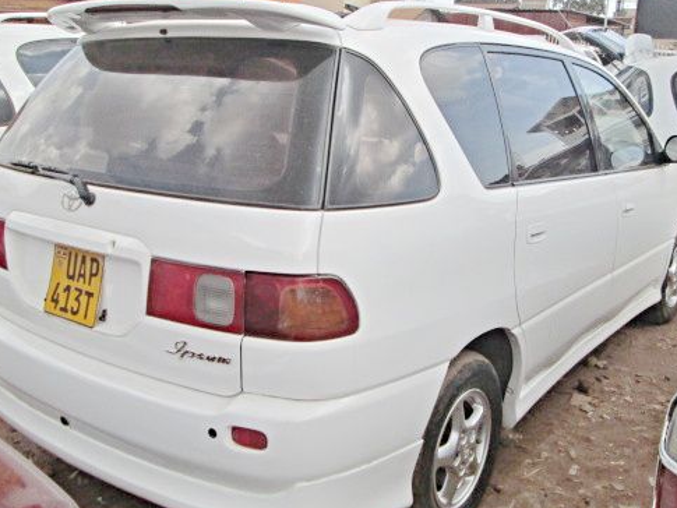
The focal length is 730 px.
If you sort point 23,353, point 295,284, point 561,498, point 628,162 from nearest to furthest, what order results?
1. point 295,284
2. point 23,353
3. point 561,498
4. point 628,162

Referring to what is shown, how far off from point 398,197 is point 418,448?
766 millimetres

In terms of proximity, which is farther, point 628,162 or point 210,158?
point 628,162

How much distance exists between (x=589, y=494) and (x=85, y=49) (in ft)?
8.42

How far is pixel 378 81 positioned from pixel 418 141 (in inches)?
8.8

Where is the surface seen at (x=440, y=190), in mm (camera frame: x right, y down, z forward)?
(320, -199, 2297)

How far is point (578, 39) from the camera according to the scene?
48.8 ft

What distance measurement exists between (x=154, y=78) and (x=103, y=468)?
1.21 meters

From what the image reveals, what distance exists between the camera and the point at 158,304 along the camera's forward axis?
2026mm

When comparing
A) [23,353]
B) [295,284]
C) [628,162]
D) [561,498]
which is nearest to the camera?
[295,284]

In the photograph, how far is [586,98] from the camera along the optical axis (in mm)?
3505

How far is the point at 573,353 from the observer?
3.40 meters

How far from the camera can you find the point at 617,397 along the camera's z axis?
3.74 m

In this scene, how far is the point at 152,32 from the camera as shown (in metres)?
2.41

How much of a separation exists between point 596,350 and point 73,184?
3.17 meters

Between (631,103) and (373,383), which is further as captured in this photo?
(631,103)

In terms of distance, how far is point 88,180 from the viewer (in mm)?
2265

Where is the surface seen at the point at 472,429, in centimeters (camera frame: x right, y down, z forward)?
(48, 62, 260)

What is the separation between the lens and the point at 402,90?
2.29 metres

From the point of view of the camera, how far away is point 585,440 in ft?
10.8

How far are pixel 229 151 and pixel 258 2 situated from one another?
42cm

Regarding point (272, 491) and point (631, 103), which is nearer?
point (272, 491)

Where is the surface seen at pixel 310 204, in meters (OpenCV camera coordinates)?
(-0.07, -0.13, 1.95)
